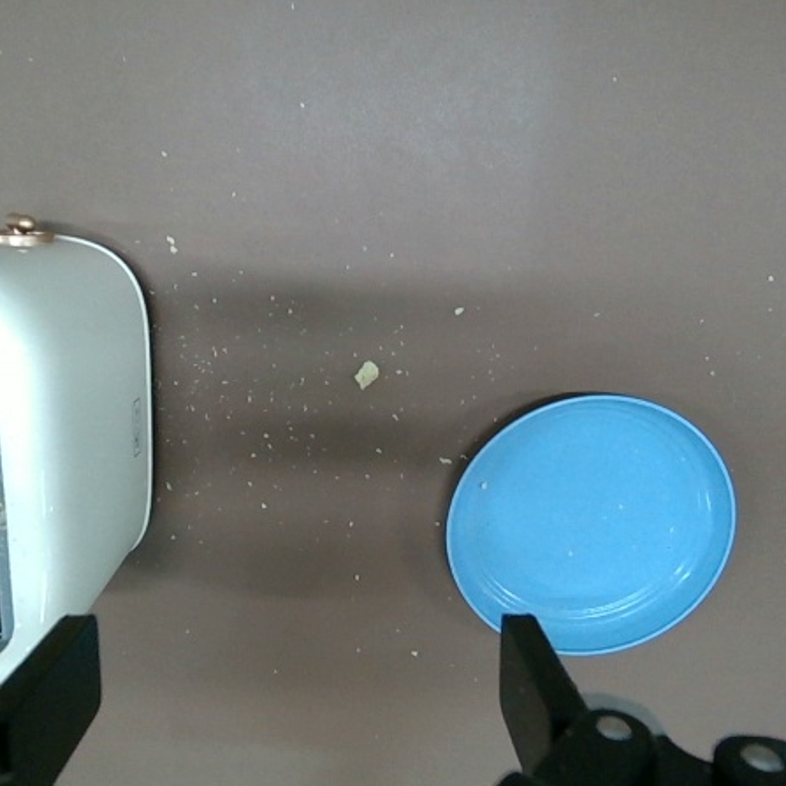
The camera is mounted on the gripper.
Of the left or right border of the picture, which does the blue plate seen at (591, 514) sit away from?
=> left
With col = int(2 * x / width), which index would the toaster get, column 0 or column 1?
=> column 0
